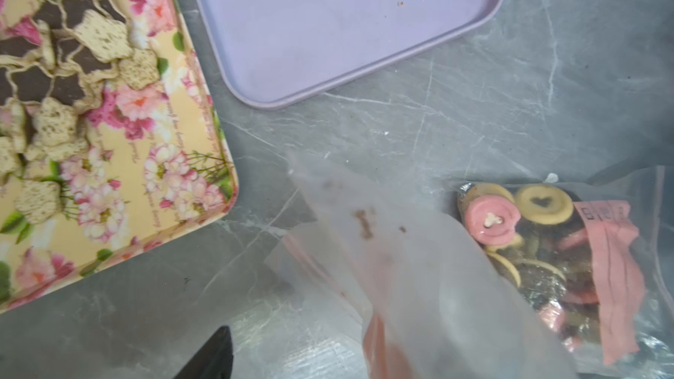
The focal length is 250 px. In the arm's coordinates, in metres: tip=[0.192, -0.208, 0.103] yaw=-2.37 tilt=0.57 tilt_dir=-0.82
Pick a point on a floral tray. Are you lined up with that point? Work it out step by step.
Floral tray: pixel (152, 183)
Where the gripper would land: (321, 282)
Offset right in the image ≈ -0.125 m
Offset up in the image ≈ 0.069 m
Image right, in the arm's axes = (cos(yaw), sin(yaw)) = (cos(-2.37), sin(-2.37)) = (-0.717, -0.697)
Image up, in the arm's axes = (-sin(yaw), cos(yaw)) = (0.697, -0.717)
Move = offset right × image right + offset up × image up = -0.125 × (-0.717, -0.697) + 0.069 × (0.697, -0.717) = (0.138, 0.038) m
Target = tip + move = (0.192, -0.208) + (0.138, 0.038) = (0.330, -0.170) m
Length of the move = √(0.138² + 0.038²) = 0.143 m
Lined up (within 0.02 m)? 0.143 ≥ 0.02, so no
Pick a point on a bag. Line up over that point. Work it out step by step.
Bag: pixel (568, 239)
Where the gripper would land: (321, 282)
Offset right in the image ≈ 0.150 m
Offset up in the image ≈ 0.031 m
Image right, in the arm's axes = (cos(yaw), sin(yaw)) = (cos(-2.37), sin(-2.37)) = (-0.717, -0.697)
Image up, in the arm's axes = (-sin(yaw), cos(yaw)) = (0.697, -0.717)
Move = offset right × image right + offset up × image up = 0.150 × (-0.717, -0.697) + 0.031 × (0.697, -0.717) = (-0.086, -0.127) m
Target = tip + move = (0.192, -0.208) + (-0.086, -0.127) = (0.106, -0.335) m
Length of the move = √((-0.086)² + (-0.127)²) = 0.153 m
Lined up already (within 0.02 m)? 0.153 ≥ 0.02, so no
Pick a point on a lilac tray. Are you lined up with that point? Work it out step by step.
Lilac tray: pixel (301, 32)
Where the gripper would land: (321, 282)
Offset right in the image ≈ -0.014 m
Offset up in the image ≈ 0.179 m
Image right, in the arm's axes = (cos(yaw), sin(yaw)) = (cos(-2.37), sin(-2.37)) = (-0.717, -0.697)
Image up, in the arm's axes = (-sin(yaw), cos(yaw)) = (0.697, -0.717)
Move = offset right × image right + offset up × image up = -0.014 × (-0.717, -0.697) + 0.179 × (0.697, -0.717) = (0.135, -0.119) m
Target = tip + move = (0.192, -0.208) + (0.135, -0.119) = (0.327, -0.327) m
Length of the move = √(0.135² + (-0.119)²) = 0.180 m
Lined up (within 0.02 m)? 0.180 ≥ 0.02, so no
